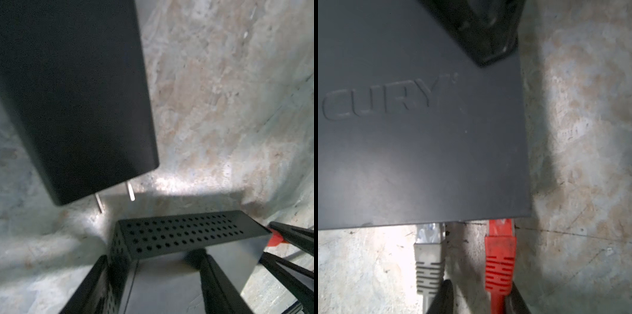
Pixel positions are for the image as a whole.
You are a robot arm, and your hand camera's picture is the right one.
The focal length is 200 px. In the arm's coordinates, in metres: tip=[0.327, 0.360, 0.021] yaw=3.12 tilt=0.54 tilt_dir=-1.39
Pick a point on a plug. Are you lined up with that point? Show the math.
Plug: at (500, 247)
Where the gripper would land: (475, 281)
Gap right in the image ≈ 0.013 m
Gap up in the image ≈ 0.021 m
Image right, in the arm's axes = (cos(yaw), sin(yaw)) = (cos(3.12), sin(3.12)) = (-1.000, 0.022)
Image up, in the arm's axes = (-sin(yaw), cos(yaw)) = (-0.022, -1.000)
Move = gap right × image right + gap up × image up = 0.013 × (-1.000, 0.022) + 0.021 × (-0.022, -1.000) = (-0.013, -0.021) m
Target = tip + move = (0.327, 0.360) + (-0.013, -0.021) = (0.314, 0.339) m
Distance to move = √((-0.013)² + (-0.021)²) = 0.025 m
Lined up (within 0.02 m)? 0.025 ≥ 0.02, so no
